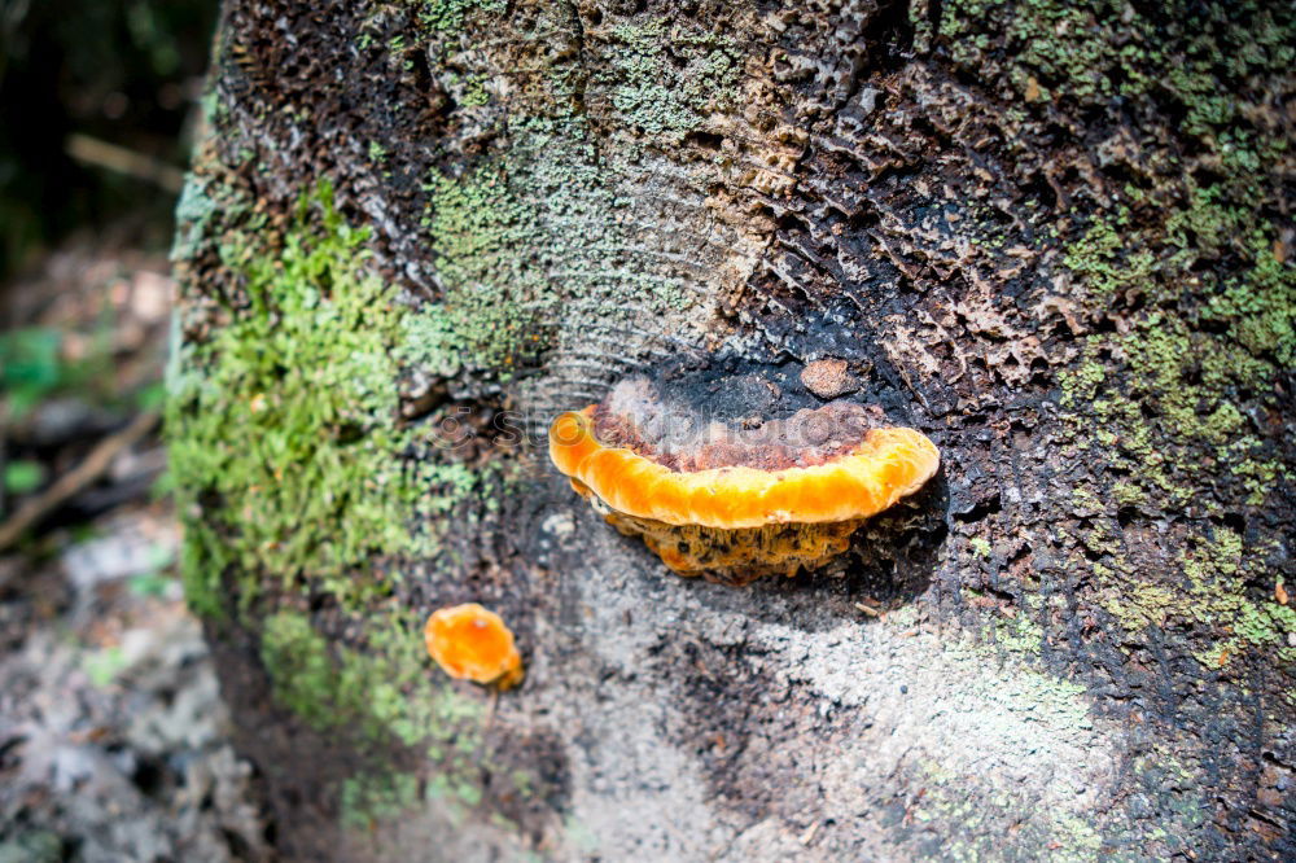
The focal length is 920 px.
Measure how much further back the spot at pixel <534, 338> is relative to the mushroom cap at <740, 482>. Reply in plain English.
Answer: The camera's distance to the spot at pixel <534, 338> is greater than its distance to the mushroom cap at <740, 482> by 7.0 centimeters.
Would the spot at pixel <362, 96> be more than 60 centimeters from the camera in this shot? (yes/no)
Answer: no
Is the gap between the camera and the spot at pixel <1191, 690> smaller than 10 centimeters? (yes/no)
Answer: no
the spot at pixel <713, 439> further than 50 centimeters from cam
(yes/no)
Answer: no
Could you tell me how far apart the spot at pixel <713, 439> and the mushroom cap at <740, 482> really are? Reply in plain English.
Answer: Taking depth into account, the spot at pixel <713, 439> and the mushroom cap at <740, 482> are 2.9 centimeters apart.
